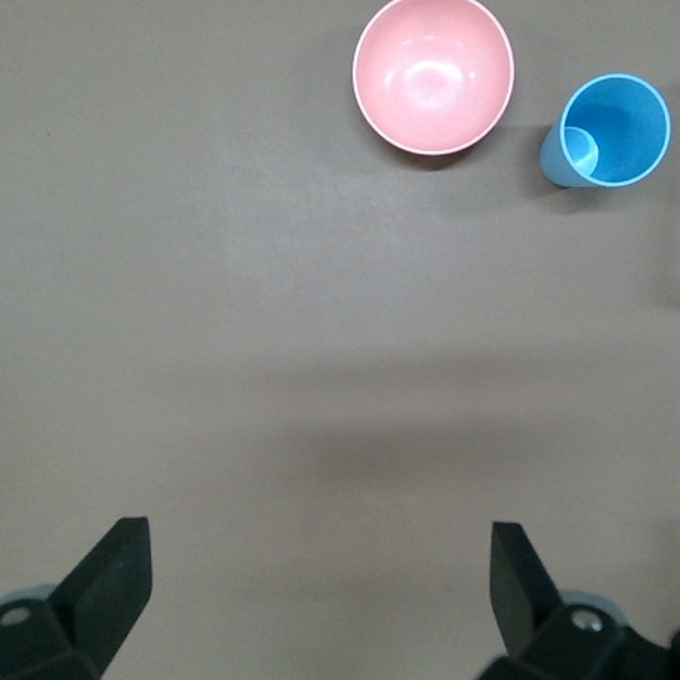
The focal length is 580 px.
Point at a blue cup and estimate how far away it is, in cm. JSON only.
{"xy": [607, 141], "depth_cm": 51.5}
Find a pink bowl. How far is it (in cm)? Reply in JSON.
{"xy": [435, 56], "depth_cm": 51.9}
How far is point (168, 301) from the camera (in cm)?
56.0
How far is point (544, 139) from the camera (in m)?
0.537
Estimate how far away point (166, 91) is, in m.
0.541
